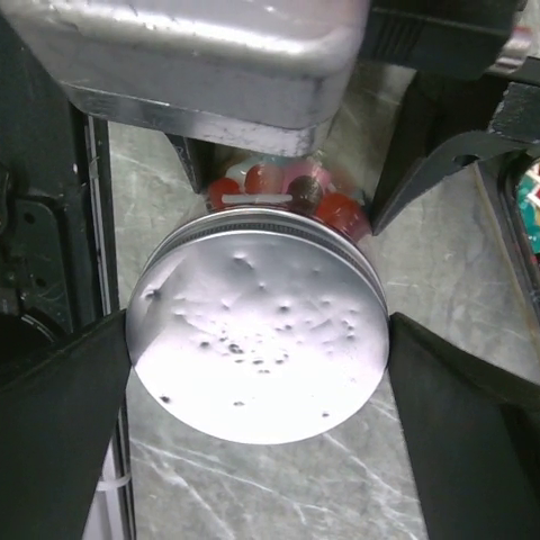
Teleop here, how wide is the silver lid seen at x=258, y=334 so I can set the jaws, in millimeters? roughly 80 mm
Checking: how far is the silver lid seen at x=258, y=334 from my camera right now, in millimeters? roughly 135 mm
